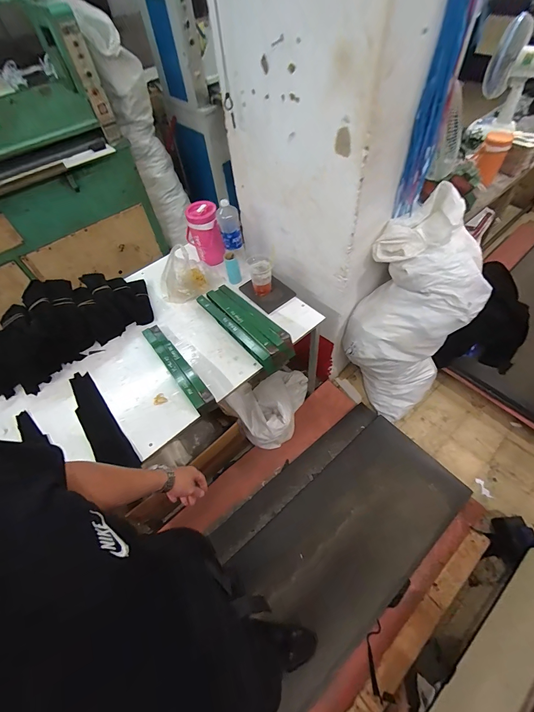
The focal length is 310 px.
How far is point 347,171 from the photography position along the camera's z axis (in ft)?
3.043

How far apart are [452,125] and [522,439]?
151.7 centimetres

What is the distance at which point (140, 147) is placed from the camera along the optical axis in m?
2.015

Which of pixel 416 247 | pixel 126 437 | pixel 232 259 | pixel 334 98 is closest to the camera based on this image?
pixel 334 98

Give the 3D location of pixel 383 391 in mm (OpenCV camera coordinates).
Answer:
(628, 192, 1690)

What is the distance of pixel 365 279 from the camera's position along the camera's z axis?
1356 millimetres

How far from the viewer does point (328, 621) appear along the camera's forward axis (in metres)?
1.166

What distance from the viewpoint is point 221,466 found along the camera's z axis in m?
1.603

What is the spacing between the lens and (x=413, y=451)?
4.800 feet

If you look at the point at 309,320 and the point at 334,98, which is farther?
the point at 309,320

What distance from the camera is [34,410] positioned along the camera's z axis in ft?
3.619

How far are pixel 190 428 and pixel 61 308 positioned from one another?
2.450 ft

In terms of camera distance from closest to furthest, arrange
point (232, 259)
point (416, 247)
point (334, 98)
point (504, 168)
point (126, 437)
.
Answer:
point (334, 98)
point (126, 437)
point (416, 247)
point (232, 259)
point (504, 168)

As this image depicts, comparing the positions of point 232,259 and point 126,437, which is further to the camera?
point 232,259

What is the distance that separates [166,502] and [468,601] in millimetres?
1314

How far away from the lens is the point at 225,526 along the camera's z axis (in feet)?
4.486

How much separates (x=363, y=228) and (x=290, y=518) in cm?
121.9

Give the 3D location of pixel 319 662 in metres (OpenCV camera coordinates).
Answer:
(0.185, 1.073, 1.103)

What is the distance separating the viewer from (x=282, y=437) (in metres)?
1.445

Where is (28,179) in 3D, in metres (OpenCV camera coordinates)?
(-1.123, -0.831, 1.484)

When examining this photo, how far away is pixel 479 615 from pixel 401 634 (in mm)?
346

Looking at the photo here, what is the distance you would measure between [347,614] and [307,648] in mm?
196

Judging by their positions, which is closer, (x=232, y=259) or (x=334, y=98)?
(x=334, y=98)
